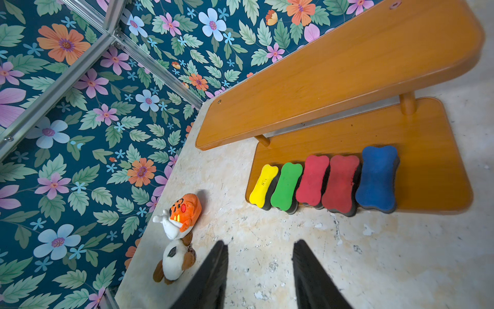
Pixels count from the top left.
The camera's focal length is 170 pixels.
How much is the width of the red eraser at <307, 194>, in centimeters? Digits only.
2.9
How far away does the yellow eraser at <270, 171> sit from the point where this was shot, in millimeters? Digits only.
305
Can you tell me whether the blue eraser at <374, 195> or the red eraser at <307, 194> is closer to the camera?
blue eraser
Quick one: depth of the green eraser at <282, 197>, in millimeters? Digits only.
263
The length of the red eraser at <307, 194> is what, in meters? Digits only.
0.067
